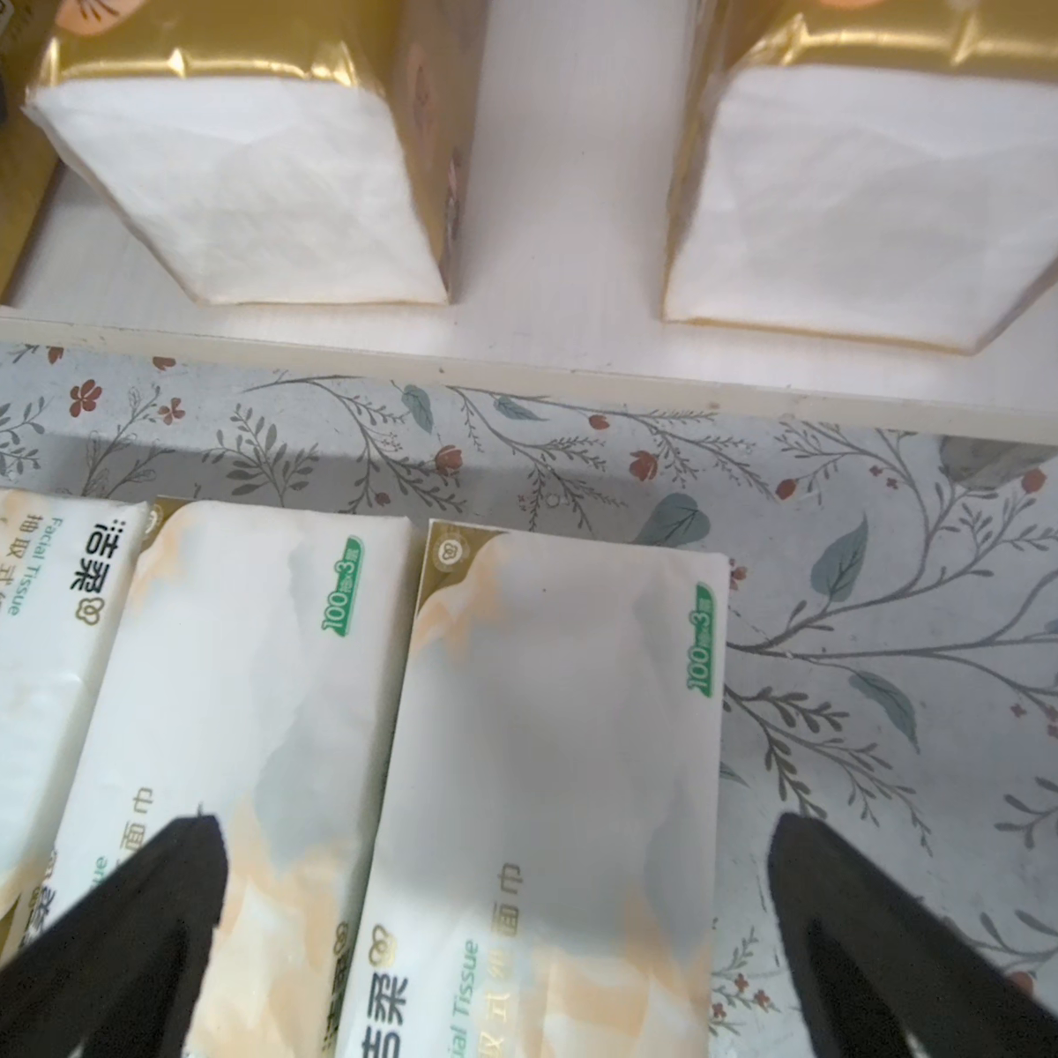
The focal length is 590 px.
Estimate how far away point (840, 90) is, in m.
0.10
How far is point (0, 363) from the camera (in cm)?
28.6
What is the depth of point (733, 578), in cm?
21.7
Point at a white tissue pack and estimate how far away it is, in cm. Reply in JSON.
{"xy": [534, 938], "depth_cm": 13.9}
